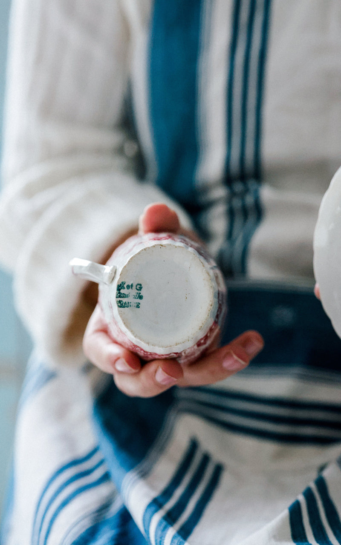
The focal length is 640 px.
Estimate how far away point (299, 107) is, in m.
0.548
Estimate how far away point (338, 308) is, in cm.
39.7
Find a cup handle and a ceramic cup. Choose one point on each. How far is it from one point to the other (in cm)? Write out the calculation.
Cup handle: at (93, 271), depth ≈ 39.3 cm
Ceramic cup: at (159, 295), depth ≈ 38.0 cm
Difference in the image plane ≈ 4.3 cm
Depth difference = 39.3 − 38.0 = 1.3 cm
Straight-line distance = √(difference in the image plane² + depth difference²) = √(4.3² + 1.3²) = 4.5 cm
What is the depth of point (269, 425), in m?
0.519
